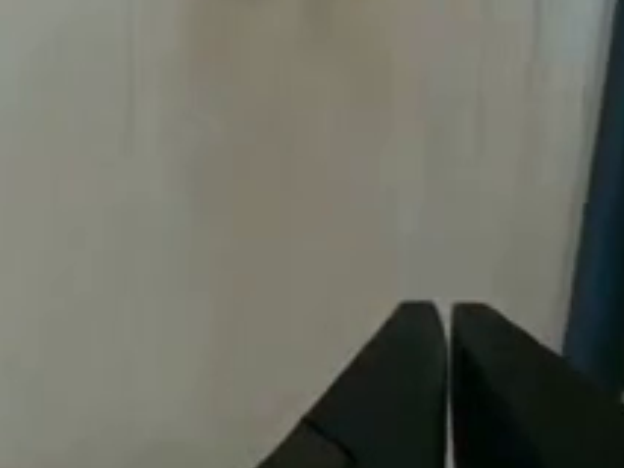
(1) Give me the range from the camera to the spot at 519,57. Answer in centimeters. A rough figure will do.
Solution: 14 cm.
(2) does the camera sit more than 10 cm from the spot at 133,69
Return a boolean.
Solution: True
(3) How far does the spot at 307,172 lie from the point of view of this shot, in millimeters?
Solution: 148 mm.
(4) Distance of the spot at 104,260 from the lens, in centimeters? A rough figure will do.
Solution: 15 cm.
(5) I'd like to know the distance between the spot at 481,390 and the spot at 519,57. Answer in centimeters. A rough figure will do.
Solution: 7 cm.
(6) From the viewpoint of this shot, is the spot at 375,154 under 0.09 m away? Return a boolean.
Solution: False
